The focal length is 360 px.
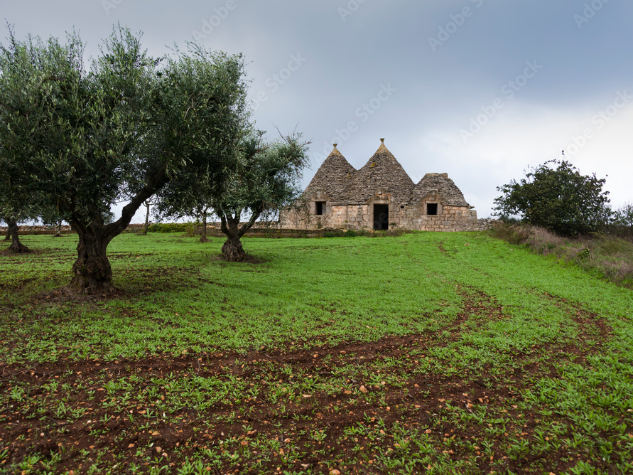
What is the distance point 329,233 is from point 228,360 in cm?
2297

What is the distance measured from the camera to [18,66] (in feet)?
25.5

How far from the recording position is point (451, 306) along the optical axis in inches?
394

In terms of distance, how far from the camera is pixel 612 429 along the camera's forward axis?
442 cm

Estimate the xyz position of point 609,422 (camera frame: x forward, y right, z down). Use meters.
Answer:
(4.52, 3.58, 2.26)

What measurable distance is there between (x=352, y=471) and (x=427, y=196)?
29.6 metres

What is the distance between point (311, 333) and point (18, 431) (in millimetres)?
4861

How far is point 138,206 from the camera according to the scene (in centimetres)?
995

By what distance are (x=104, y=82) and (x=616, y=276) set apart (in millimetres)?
16862

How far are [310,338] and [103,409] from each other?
3.80 m

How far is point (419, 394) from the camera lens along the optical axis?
17.4 ft

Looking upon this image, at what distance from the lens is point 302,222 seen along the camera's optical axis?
33.0m

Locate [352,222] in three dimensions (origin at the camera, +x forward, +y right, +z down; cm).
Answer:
(3125, 311, -133)

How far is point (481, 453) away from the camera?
4.09 meters

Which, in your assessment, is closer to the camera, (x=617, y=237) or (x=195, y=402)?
(x=195, y=402)

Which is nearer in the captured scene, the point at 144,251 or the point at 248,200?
the point at 248,200

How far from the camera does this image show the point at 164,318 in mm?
8136

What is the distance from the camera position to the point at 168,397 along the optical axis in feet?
16.4

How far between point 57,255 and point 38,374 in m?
13.6

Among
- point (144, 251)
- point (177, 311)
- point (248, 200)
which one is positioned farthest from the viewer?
point (144, 251)

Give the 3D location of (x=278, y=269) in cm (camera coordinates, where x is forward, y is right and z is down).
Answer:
(1470, -159, 133)

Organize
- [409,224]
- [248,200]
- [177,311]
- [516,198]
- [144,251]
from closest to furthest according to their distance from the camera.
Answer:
[177,311] < [248,200] < [144,251] < [516,198] < [409,224]

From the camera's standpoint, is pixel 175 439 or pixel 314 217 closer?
pixel 175 439
